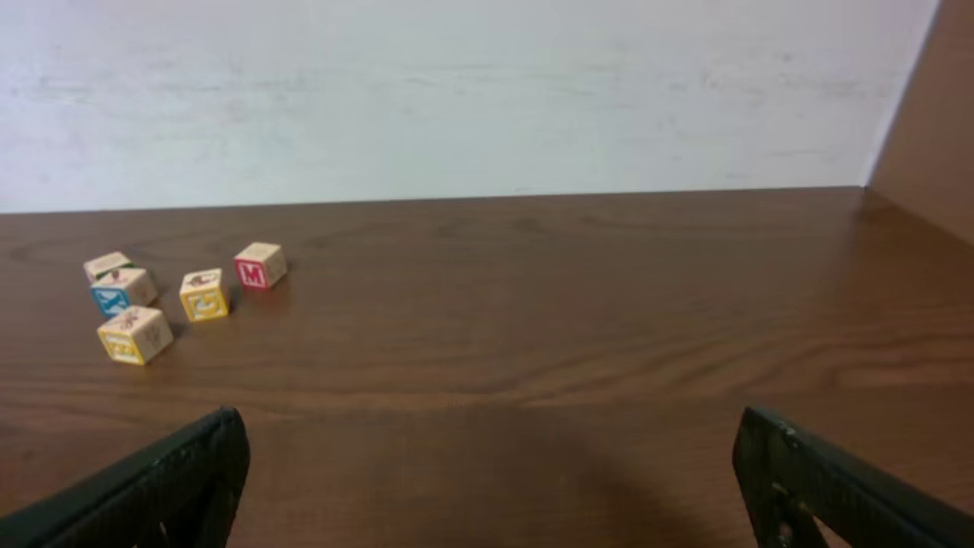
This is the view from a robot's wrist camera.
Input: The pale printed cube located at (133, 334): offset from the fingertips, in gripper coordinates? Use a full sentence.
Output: In the end effector's own frame, reaching the pale printed cube located at (133, 334) takes a move of 9.7 in left, 4.4 in down and 8.7 in forward.
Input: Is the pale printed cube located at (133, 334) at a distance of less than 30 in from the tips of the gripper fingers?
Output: yes
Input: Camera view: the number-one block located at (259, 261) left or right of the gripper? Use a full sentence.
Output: Aligning the TCP with the number-one block located at (259, 261) requires a shift to the left.
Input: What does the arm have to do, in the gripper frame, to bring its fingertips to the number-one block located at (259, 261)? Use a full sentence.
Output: The fingertips will meet the number-one block located at (259, 261) after a gripper-frame move of 7.7 in left, 3.8 in down and 12.6 in forward.
